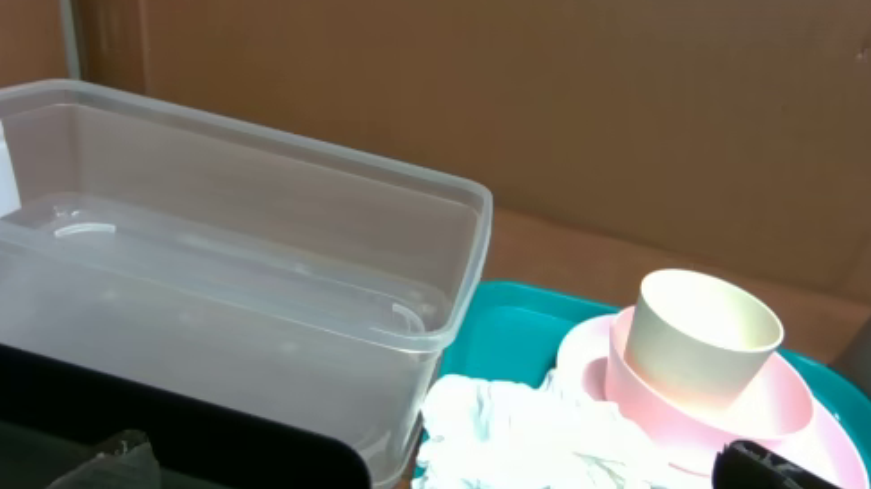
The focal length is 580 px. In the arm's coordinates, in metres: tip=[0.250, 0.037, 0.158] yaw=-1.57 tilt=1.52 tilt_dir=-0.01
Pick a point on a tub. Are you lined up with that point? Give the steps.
Tub: at (171, 292)
Where the gripper would land, going straight down: below the image
Error right in the image: about -0.105 m
Error up in the image: about 0.154 m
Image right, in the arm's axes = (cos(yaw), sin(yaw)) = (cos(-1.57), sin(-1.57)) = (0.001, -1.000)
Image up, in the arm's axes = (-sin(yaw), cos(yaw)) = (1.000, 0.001)
Move = error right * image right + error up * image up = -0.105 * (0.001, -1.000) + 0.154 * (1.000, 0.001) = (0.154, 0.105) m
Goal = tip + move = (0.250, 0.037) + (0.154, 0.105) = (0.404, 0.142) m
Length of the move = sqrt(0.154^2 + 0.105^2) = 0.186 m
Lined up (within 0.02 m)? 0.186 >= 0.02, so no
